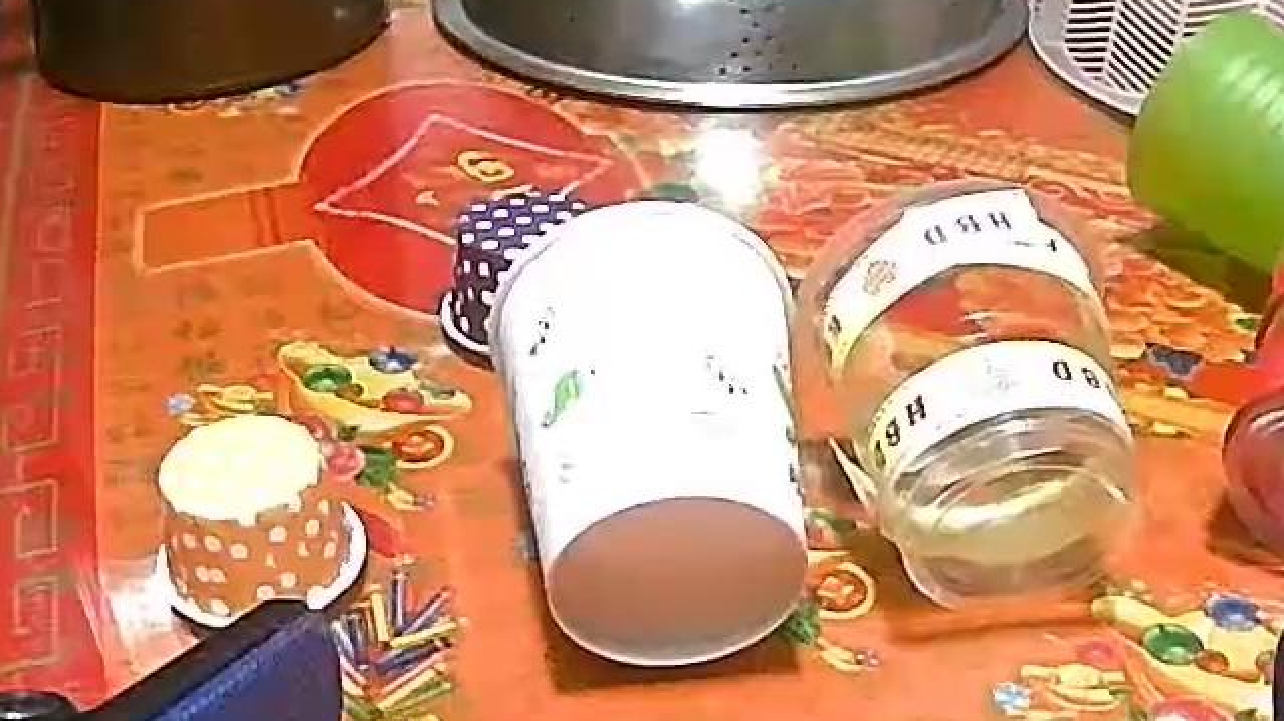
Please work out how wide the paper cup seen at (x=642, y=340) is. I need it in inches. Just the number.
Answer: 2.1
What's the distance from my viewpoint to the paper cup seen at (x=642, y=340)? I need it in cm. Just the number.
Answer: 29.5
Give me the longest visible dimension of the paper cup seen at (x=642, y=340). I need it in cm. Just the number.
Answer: 9.8
